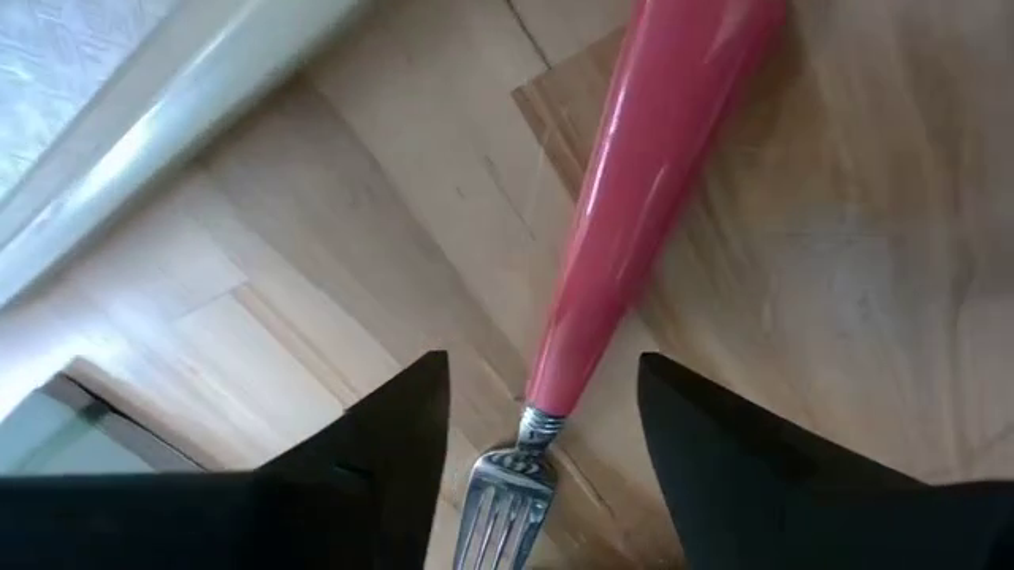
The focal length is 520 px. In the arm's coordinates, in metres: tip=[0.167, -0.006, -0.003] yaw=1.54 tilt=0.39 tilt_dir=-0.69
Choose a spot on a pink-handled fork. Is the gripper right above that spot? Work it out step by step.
Pink-handled fork: at (634, 206)
Spot straight below the gripper: (570, 326)
Error right in the picture ≈ 0.010 m
Error up in the picture ≈ 0.033 m
Picture right, in the arm's axes = (cos(yaw), sin(yaw)) = (cos(1.54), sin(1.54)) = (0.031, 1.000)
Picture up, in the arm's axes = (-sin(yaw), cos(yaw)) = (-1.000, 0.031)
Move = error right × picture right + error up × picture up = 0.010 × (0.031, 1.000) + 0.033 × (-1.000, 0.031) = (-0.033, 0.011) m
New position = tip + move = (0.167, -0.006) + (-0.033, 0.011) = (0.134, 0.005) m
Length of the move = √((-0.033)² + 0.011²) = 0.035 m
Lined up (within 0.02 m)? 0.035 ≥ 0.02, so no
